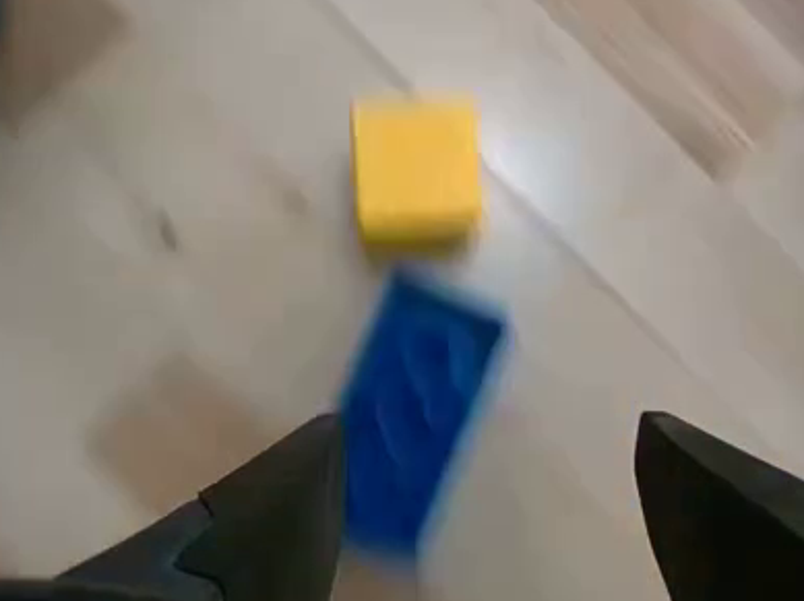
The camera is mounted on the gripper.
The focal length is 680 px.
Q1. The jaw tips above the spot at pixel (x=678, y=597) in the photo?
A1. yep

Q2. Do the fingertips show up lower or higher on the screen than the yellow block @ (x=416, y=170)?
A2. lower

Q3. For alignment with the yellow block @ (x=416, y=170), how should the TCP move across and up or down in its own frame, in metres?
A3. 0.012m left, 0.036m up

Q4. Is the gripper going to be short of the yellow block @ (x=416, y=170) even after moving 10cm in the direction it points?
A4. nope

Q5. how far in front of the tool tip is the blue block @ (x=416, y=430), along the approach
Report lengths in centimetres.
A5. 4.8cm

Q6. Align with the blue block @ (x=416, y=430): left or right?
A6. left

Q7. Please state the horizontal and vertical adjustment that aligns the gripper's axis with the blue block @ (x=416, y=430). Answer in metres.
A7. 0.012m left, 0.024m down

